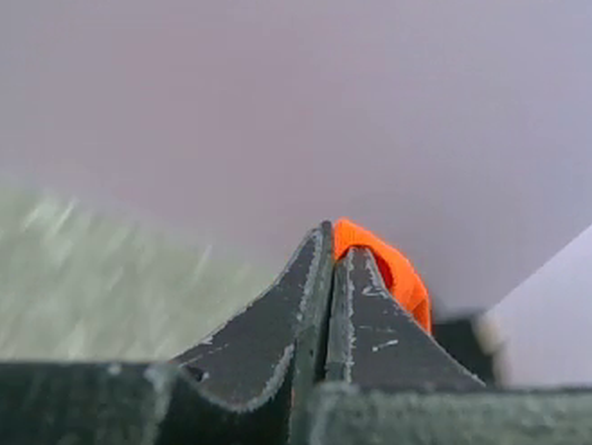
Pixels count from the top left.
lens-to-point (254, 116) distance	78.8cm.
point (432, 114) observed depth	82.0cm.
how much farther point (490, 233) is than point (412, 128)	17.0cm.
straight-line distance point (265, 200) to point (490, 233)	34.0cm.
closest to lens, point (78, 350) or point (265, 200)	Point (78, 350).
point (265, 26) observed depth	70.4cm.
